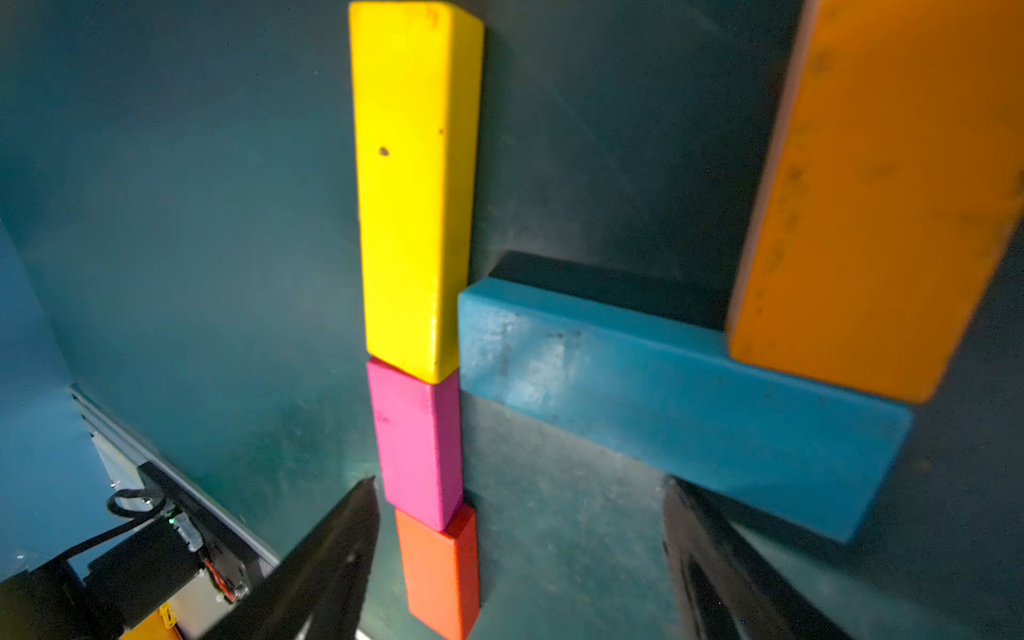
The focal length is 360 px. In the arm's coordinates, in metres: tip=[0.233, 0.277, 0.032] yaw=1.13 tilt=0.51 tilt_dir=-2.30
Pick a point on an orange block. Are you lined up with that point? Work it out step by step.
Orange block: at (439, 556)
Spot straight below the gripper: (549, 452)
Offset right in the image ≈ -0.039 m
Offset up in the image ≈ -0.051 m
Image right, in the arm's axes = (cos(yaw), sin(yaw)) = (cos(1.13), sin(1.13)) = (0.427, 0.904)
Image up, in the arm's axes = (-sin(yaw), cos(yaw)) = (-0.904, 0.427)
Move = offset right × image right + offset up × image up = -0.039 × (0.427, 0.904) + (-0.051) × (-0.904, 0.427) = (0.029, -0.057) m
New position = tip + move = (0.233, 0.277) + (0.029, -0.057) = (0.262, 0.220) m
Length of the move = √(0.029² + (-0.057)²) = 0.064 m
Lined up (within 0.02 m)? 0.064 ≥ 0.02, so no
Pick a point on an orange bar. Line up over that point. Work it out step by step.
Orange bar: at (890, 198)
Spot straight below the gripper: (549, 452)
Offset right in the image ≈ 0.058 m
Offset up in the image ≈ 0.076 m
Image right, in the arm's axes = (cos(yaw), sin(yaw)) = (cos(1.13), sin(1.13)) = (0.427, 0.904)
Image up, in the arm's axes = (-sin(yaw), cos(yaw)) = (-0.904, 0.427)
Move = offset right × image right + offset up × image up = 0.058 × (0.427, 0.904) + 0.076 × (-0.904, 0.427) = (-0.044, 0.085) m
New position = tip + move = (0.233, 0.277) + (-0.044, 0.085) = (0.189, 0.362) m
Length of the move = √((-0.044)² + 0.085²) = 0.096 m
Already lined up (within 0.02 m)? 0.096 ≥ 0.02, so no
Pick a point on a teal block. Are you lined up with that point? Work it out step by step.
Teal block: at (631, 378)
Spot straight below the gripper: (549, 452)
Offset right in the image ≈ 0.024 m
Offset up in the image ≈ 0.038 m
Image right, in the arm's axes = (cos(yaw), sin(yaw)) = (cos(1.13), sin(1.13)) = (0.427, 0.904)
Image up, in the arm's axes = (-sin(yaw), cos(yaw)) = (-0.904, 0.427)
Move = offset right × image right + offset up × image up = 0.024 × (0.427, 0.904) + 0.038 × (-0.904, 0.427) = (-0.024, 0.038) m
New position = tip + move = (0.233, 0.277) + (-0.024, 0.038) = (0.209, 0.315) m
Length of the move = √((-0.024)² + 0.038²) = 0.045 m
Lined up (within 0.02 m)? 0.045 ≥ 0.02, so no
